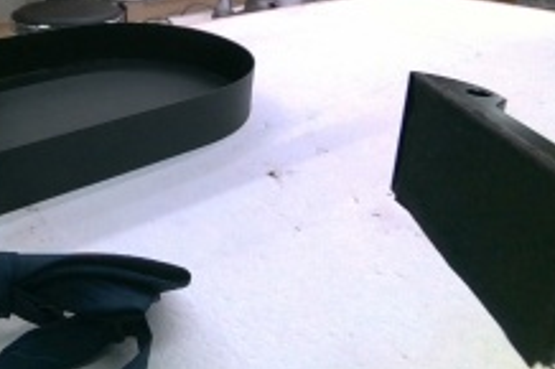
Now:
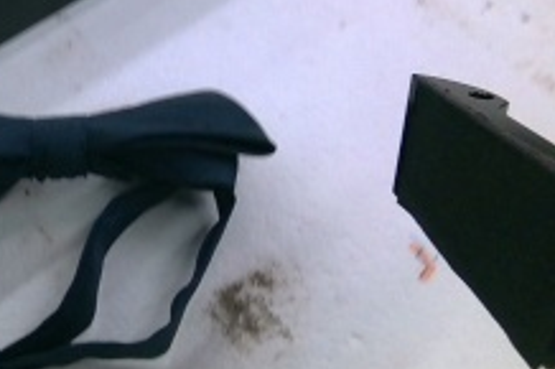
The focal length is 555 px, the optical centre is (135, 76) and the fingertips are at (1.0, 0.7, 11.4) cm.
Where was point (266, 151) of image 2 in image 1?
[182, 280]
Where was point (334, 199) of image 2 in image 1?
out of view
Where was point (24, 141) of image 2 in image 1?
out of view
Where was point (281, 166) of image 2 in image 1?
[220, 342]
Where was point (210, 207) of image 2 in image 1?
[132, 353]
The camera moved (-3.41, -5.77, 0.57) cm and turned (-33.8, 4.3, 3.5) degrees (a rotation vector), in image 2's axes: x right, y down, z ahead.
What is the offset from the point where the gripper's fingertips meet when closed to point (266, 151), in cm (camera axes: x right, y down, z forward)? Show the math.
In image 1: (182, 280)
Lens distortion: small
Corrected for the turn = (182, 280) rotated by (33.8, -4.3, -3.5) degrees = (140, -60)
Parallax in y = -60 − 151 = -211 px
Pixels from centre = -60 − 76 = -136 px
Depth = (focal length × move down − pixels from centre × move ahead) / parallax = (555 × (-5.77) − (-136) × 0.57) / (-211) = (-3202.35 − (-77.52)) / (-211) = -3124.83 / (-211) = 14.8 cm
Right of the camera = (x − centre x) × depth / focal length = (266 − 135) × 14.8 / 555 = 3.5 cm
Down from the camera = (y − centre y) × depth / focal length = (151 − 76) × 14.8 / 555 = 2.0 cm
From the fingertips = (right, down, depth) − fingertips = (3.5, 2.0, 14.8) − (1.0, 0.7, 11.4) = (2.5, 1.3, 3.4) cm
Would closing now pinch that exact spot? no
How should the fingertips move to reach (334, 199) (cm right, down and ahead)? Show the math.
In image 1: out of view, so can't triangulate
Estimated depth ≈ 17.6 cm
Right of the camera = (x − centre x) × depth / focal length = (334 − 135) × 17.6 / 555 = 6.3 cm
Down from the camera = (y − centre y) × depth / focal length = (199 − 76) × 17.6 / 555 = 3.9 cm
From the fingertips = (right, down, depth) − fingertips = (6.3, 3.9, 17.6) − (1.0, 0.7, 11.4) = (5.3, 3.2, 6.2) cm
Would closing now pinch that exact spot? no
